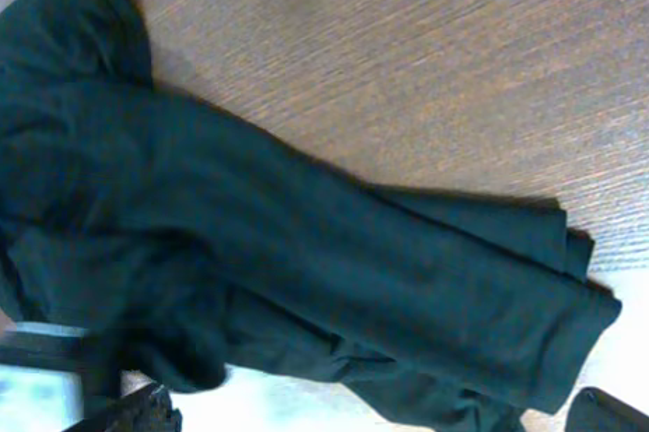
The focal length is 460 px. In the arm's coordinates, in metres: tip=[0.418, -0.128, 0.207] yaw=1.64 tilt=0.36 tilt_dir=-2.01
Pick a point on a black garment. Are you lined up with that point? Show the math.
Black garment: pixel (161, 232)
Going straight down, the gripper lands at: (478, 218)
Gap right in the picture ≈ -0.254 m
Gap up in the picture ≈ -0.029 m
Picture right, in the arm's axes = (cos(yaw), sin(yaw)) = (cos(1.64), sin(1.64)) = (-0.069, 0.998)
Picture up, in the arm's axes = (-sin(yaw), cos(yaw)) = (-0.998, -0.069)
Move = gap right × picture right + gap up × picture up = -0.254 × (-0.069, 0.998) + (-0.029) × (-0.998, -0.069) = (0.046, -0.251) m
Target = tip + move = (0.418, -0.128) + (0.046, -0.251) = (0.464, -0.379) m
Length of the move = √(0.046² + (-0.251)²) = 0.255 m
Lined up (within 0.02 m)? 0.255 ≥ 0.02, so no
